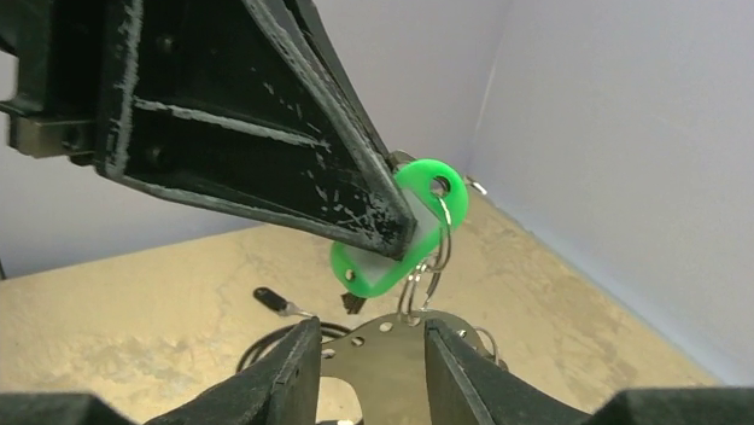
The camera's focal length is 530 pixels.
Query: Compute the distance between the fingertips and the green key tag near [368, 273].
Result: Distance is 0.5 inches.
